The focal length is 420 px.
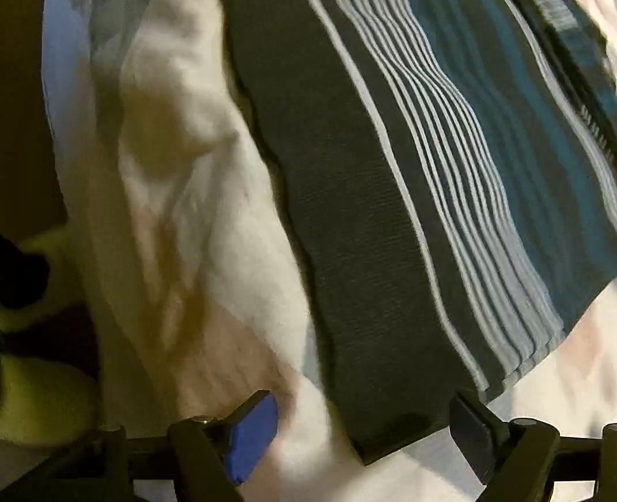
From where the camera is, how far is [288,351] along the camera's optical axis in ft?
0.528

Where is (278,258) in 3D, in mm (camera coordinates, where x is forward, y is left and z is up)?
(168, 12, -3)

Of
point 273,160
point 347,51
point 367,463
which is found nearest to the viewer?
point 367,463

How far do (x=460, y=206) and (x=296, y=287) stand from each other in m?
0.106

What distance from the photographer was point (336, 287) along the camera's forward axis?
0.569ft

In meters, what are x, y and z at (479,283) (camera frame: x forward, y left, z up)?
(0.203, -0.085, -0.015)

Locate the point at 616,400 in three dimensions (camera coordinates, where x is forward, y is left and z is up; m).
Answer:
(0.270, -0.249, -0.117)

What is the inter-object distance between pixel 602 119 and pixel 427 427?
0.406 meters

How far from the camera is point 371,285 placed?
0.179 m

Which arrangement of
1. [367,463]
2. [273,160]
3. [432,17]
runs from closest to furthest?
1. [367,463]
2. [273,160]
3. [432,17]

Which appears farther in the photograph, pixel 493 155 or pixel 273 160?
pixel 493 155

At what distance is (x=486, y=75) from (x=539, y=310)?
0.179 metres

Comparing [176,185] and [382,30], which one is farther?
[382,30]

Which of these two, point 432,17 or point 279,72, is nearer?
point 279,72

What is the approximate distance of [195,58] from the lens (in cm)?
18.0

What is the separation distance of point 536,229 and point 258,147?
18.0 centimetres

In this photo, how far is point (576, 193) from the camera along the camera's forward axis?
0.292 m

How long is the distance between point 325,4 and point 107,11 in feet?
0.402

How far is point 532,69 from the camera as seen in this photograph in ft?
1.081

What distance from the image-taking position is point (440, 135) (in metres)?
0.225

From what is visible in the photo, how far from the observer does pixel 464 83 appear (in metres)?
0.263

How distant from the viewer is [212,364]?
15.9cm

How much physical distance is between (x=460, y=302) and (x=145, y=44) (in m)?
0.195
